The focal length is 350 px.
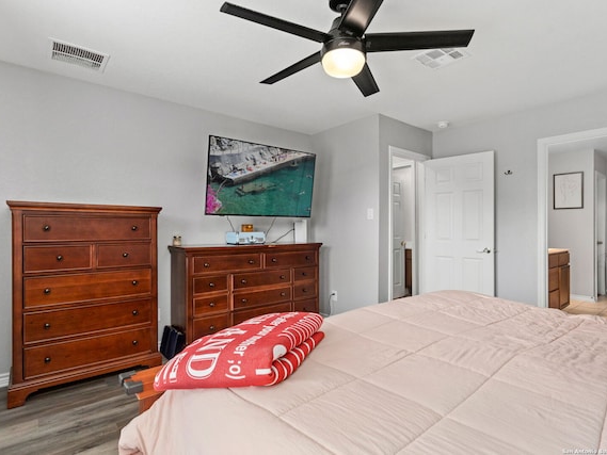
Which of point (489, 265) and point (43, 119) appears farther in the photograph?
point (489, 265)

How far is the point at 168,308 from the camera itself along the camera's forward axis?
3.49 m

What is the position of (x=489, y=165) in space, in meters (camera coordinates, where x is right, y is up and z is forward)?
(2.04, 0.68, 3.80)

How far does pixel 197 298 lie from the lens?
10.3ft

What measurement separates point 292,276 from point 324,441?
9.92ft

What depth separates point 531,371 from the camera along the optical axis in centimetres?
112

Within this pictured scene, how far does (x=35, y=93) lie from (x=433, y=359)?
3.40m

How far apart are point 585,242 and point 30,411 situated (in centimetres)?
685

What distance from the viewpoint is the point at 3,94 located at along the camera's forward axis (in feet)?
8.87

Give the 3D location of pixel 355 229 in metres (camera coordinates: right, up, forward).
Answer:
(0.61, -0.02, 4.07)

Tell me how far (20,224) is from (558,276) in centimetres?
563

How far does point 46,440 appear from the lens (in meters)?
2.02

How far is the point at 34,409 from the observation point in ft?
7.70

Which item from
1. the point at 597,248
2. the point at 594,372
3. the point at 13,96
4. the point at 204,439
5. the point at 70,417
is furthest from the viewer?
the point at 597,248

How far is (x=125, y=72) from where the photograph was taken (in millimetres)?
2843

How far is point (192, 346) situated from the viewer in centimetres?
129

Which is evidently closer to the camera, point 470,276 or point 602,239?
point 470,276

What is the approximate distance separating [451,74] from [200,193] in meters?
2.63

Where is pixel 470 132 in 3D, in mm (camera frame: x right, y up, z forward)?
(1977, 1121, 4082)

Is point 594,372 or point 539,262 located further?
point 539,262

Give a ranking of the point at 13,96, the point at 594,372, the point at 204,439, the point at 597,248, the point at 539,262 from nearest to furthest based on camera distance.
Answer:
the point at 204,439 < the point at 594,372 < the point at 13,96 < the point at 539,262 < the point at 597,248

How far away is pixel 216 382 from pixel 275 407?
0.22 meters

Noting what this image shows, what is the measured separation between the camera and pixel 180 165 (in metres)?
3.60
